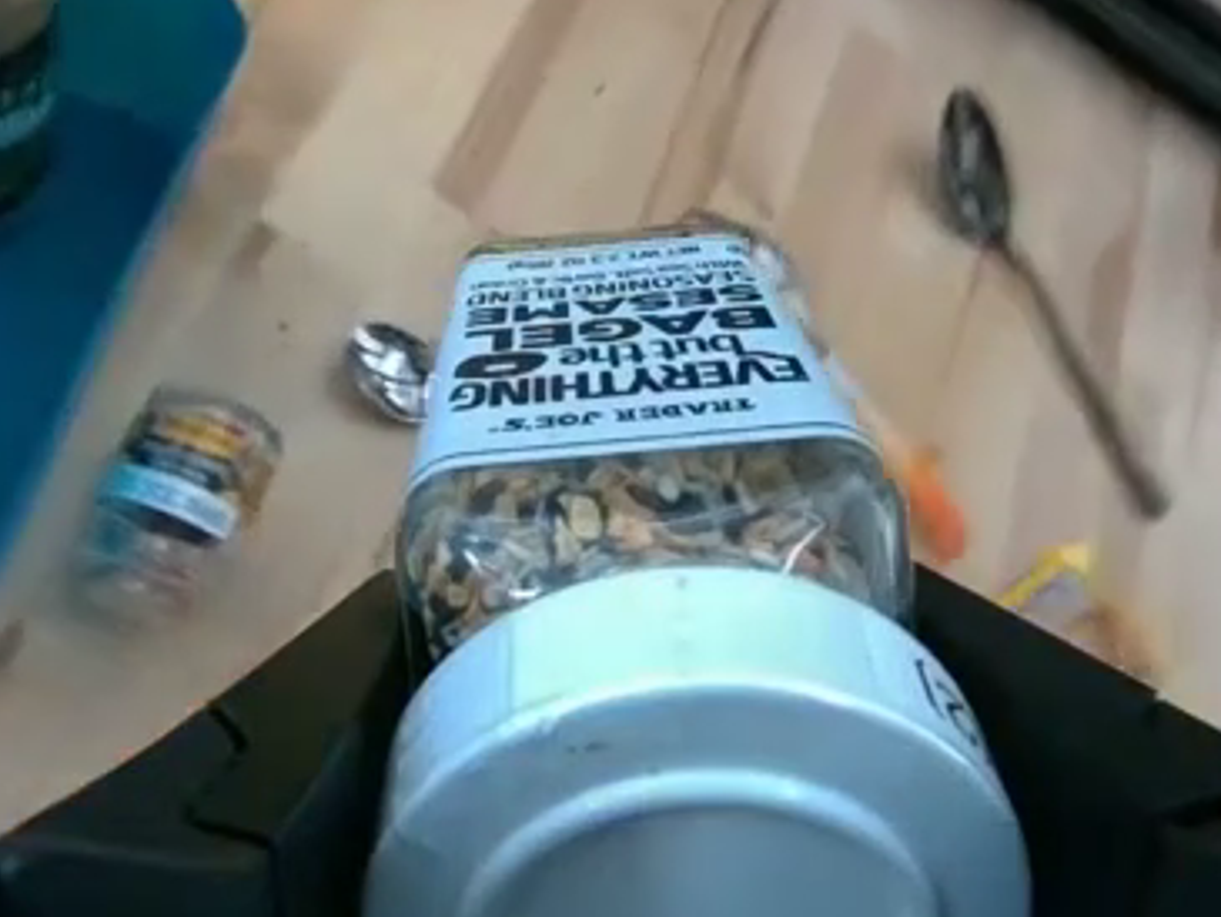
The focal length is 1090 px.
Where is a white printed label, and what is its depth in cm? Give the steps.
Position in the image: (627, 346)
Edges: (436, 369), (803, 336)
Span in pixels = √((803 − 436)² + (369 − 336)²) = 368 px
Physical span ≈ 3.8 cm
Distance from the camera = focal length × physical span ÷ span in pixels = 1090 × 3.8 ÷ 368 = 11.3 cm
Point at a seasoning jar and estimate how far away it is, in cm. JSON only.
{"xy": [704, 831], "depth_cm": 6.6}
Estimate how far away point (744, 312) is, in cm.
11.6
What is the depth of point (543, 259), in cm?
14.2
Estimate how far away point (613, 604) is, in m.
0.07
